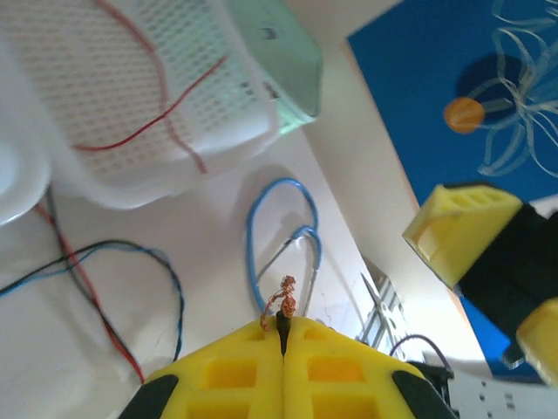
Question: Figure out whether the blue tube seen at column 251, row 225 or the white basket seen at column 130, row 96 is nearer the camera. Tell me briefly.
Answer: The white basket is the nearer one.

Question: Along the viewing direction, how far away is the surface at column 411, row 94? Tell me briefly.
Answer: Roughly 63 cm.

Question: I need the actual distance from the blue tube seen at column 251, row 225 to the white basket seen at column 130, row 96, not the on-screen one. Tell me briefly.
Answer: I'd say 21 cm.

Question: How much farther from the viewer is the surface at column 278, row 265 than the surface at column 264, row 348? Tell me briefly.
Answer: Just about 42 cm.

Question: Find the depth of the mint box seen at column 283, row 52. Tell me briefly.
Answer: The camera is 52 cm from the mint box seen at column 283, row 52.

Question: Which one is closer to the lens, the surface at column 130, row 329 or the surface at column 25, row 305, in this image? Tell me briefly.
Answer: The surface at column 25, row 305 is closest.

